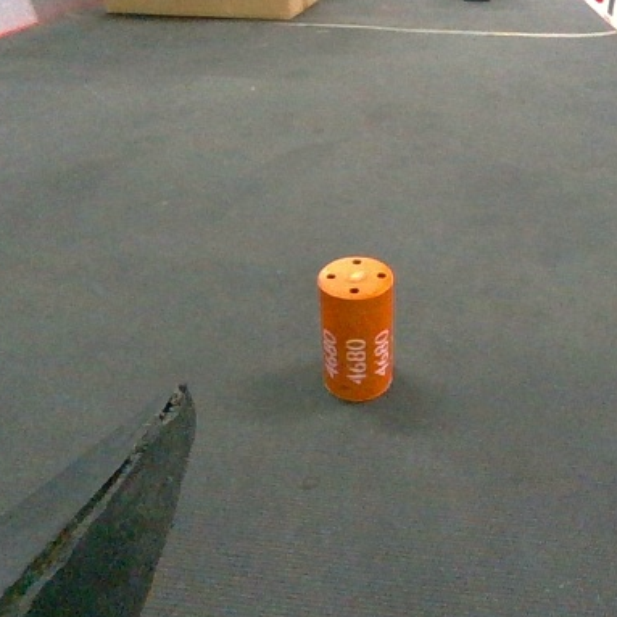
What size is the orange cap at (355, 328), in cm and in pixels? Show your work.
True size ≈ 9.1 cm
Opposite edges: (355, 256), (355, 401)
Size in the image = 401 − 256 = 145 px
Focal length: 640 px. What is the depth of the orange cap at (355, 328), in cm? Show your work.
Depth = focal length × true size / size in the image = 640 × 9.1 / 145 = 40.2 cm
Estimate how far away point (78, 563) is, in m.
0.069
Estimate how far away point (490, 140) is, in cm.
81.9
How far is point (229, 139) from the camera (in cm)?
80.9
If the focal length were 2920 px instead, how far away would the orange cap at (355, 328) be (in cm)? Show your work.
Depth = focal length × true size / size in the image = 2920 × 9.1 / 145 = 183.3 cm
